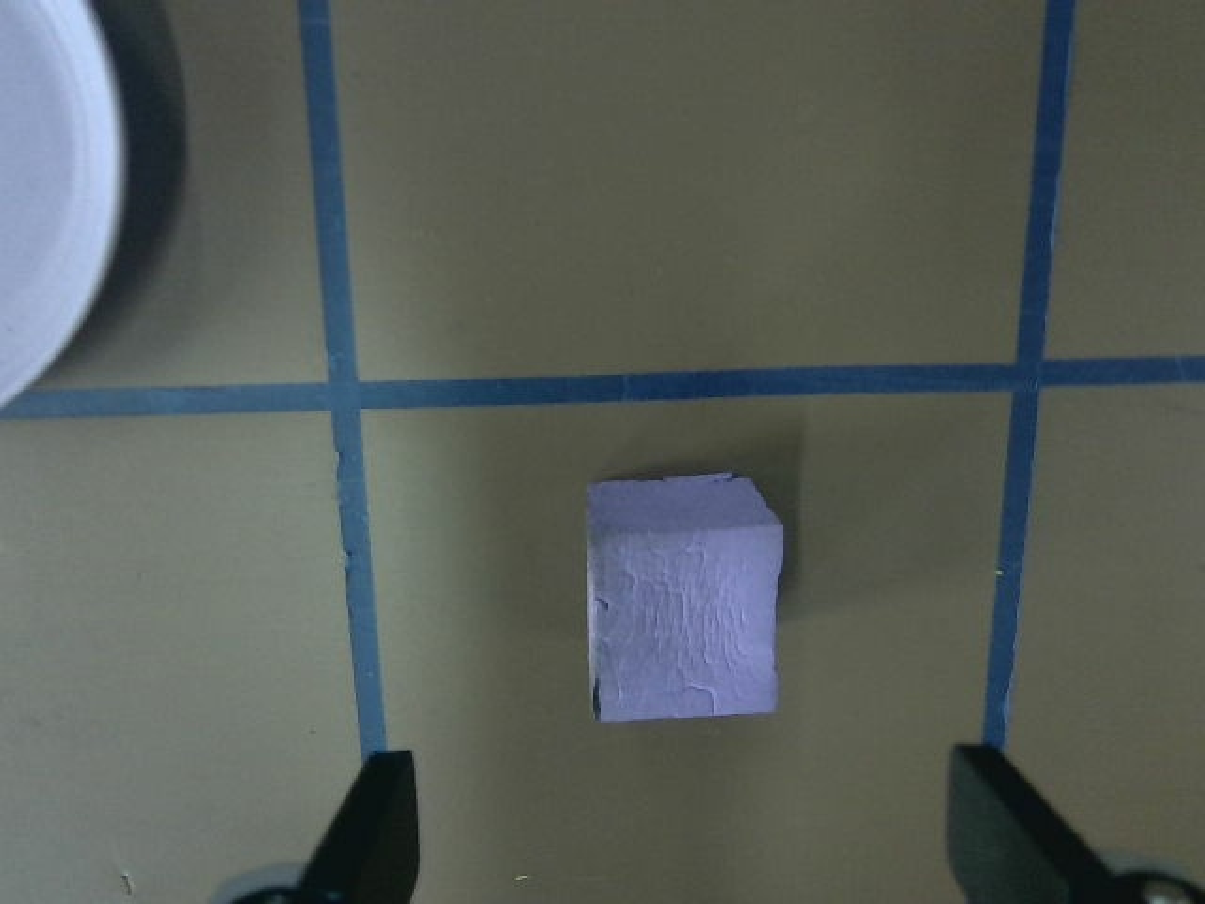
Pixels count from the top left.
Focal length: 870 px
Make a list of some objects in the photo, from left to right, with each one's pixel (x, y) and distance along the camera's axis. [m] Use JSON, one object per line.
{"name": "white round plate", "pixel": [61, 123], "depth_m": 0.276}
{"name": "purple foam block", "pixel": [682, 573], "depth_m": 0.255}

